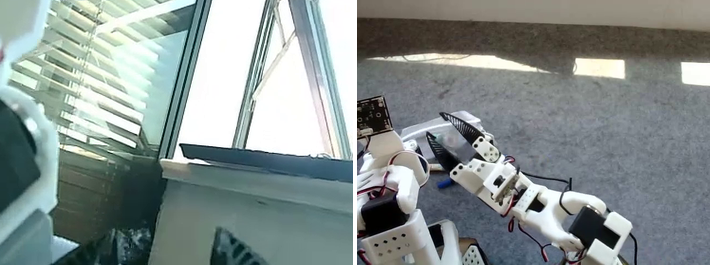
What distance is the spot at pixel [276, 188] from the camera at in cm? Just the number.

52.9

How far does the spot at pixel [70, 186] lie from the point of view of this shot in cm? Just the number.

65.1

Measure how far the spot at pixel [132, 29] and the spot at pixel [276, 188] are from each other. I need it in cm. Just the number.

37.8

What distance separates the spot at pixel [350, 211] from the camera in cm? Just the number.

46.1

